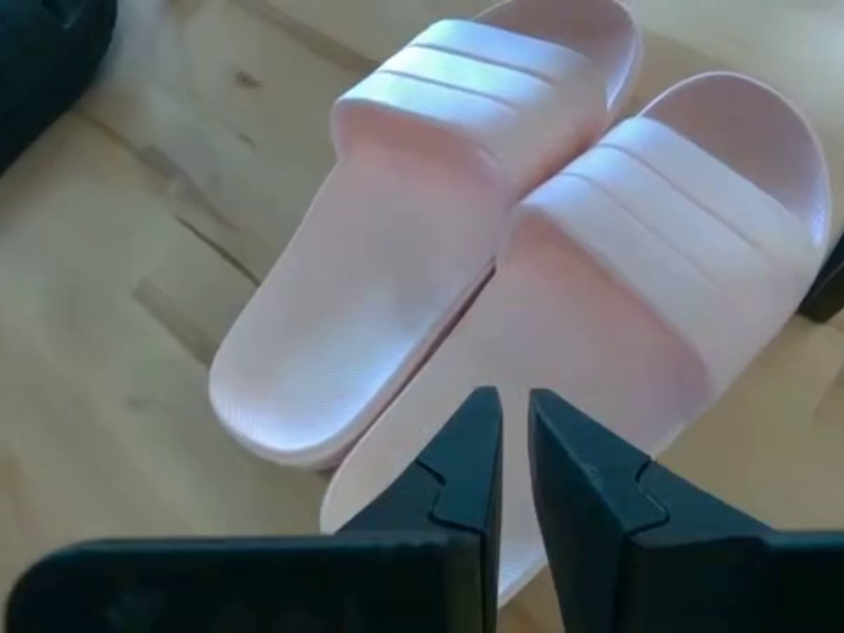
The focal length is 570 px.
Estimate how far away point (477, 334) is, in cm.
21.1
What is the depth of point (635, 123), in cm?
21.2
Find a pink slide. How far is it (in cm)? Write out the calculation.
Location: (660, 257)
Opposite edges: (498, 264), (681, 429)
Span in the image = sqrt((681 - 498)^2 + (429 - 264)^2) = 246 px
Real span: about 8.5 cm
Depth = focal length * real span / span in the image = 570 * 8.5 / 246 = 19.7 cm
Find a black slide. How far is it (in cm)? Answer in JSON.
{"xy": [7, 53], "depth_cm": 29.6}
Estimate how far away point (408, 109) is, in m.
0.212
